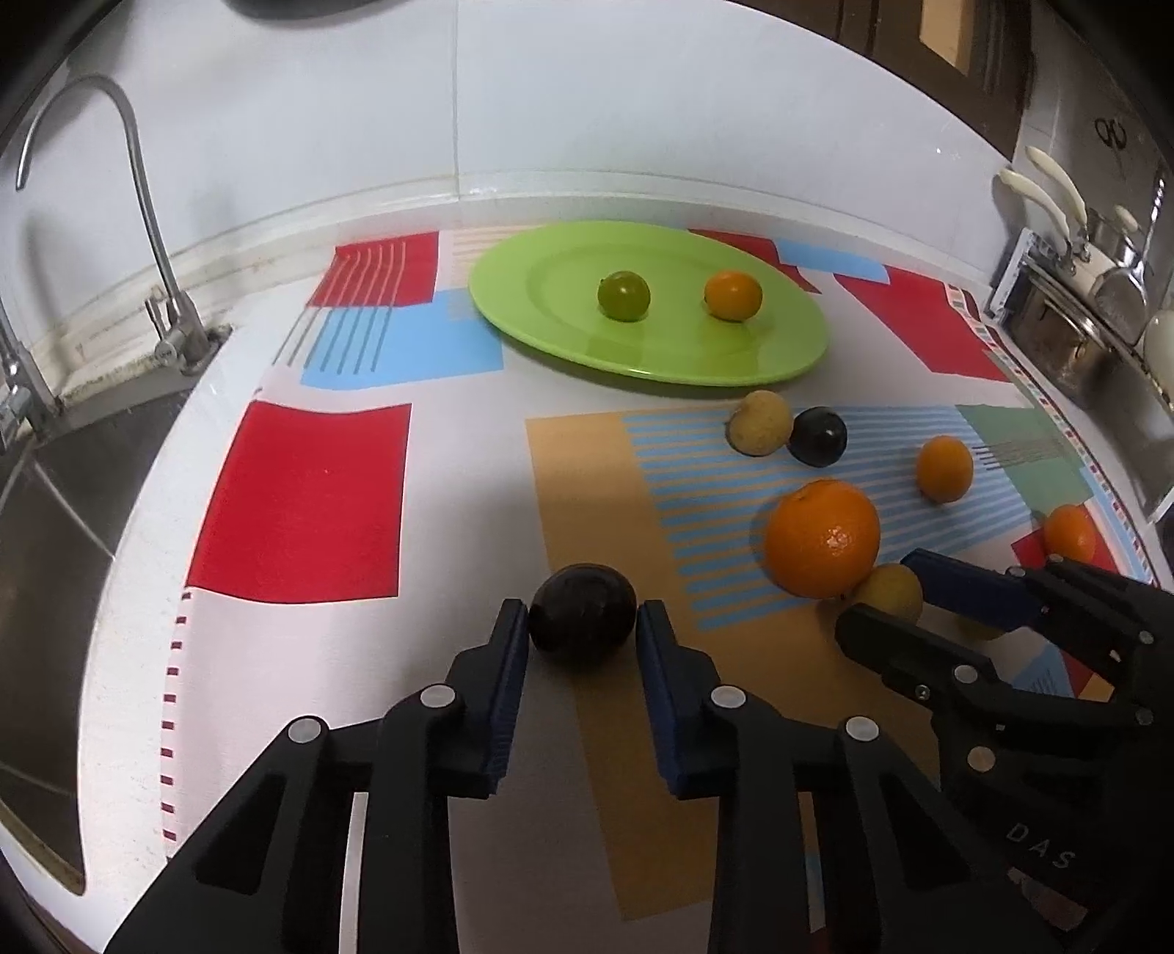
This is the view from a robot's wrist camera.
Query: In this image, which is closer: the green plate near (536, 282) or the dark round fruit near (585, 610)? Tell me briefly.
Result: The dark round fruit sits closer.
Query: To grasp the dark round fruit near (585, 610), what opening width is needed in inches? Tell me briefly.
Result: About 1.0in across.
Query: How far do you reckon the dark round fruit near (585, 610) is from the small orange fruit near (821, 541) in inches? Tell me briefly.
Result: That's roughly 2.8in.
